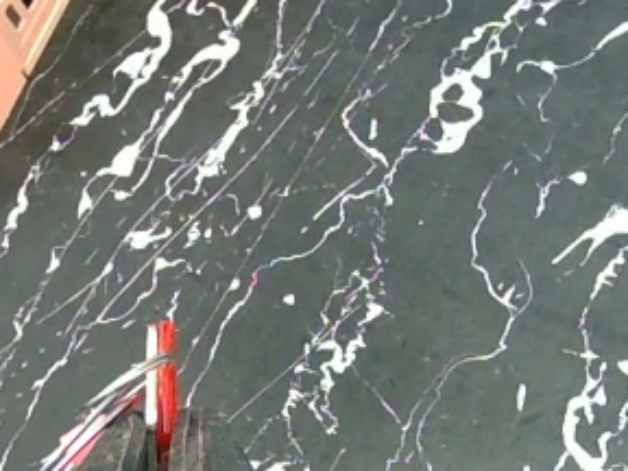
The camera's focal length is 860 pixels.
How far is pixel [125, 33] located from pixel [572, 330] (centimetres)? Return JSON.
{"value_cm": 28.3}

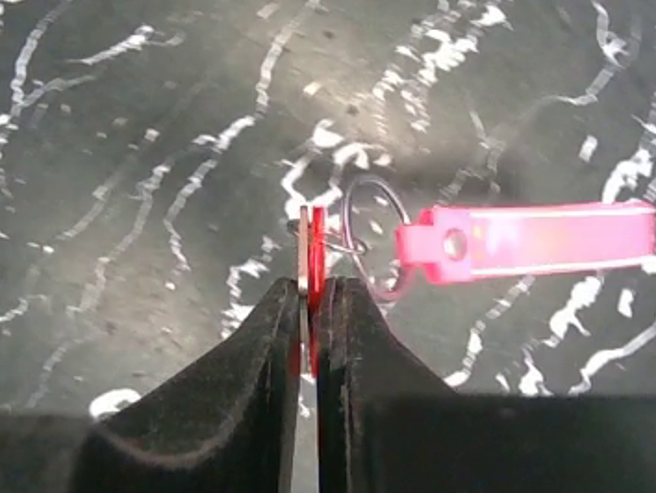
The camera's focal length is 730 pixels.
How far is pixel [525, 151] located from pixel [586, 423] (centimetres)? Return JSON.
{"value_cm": 27.1}

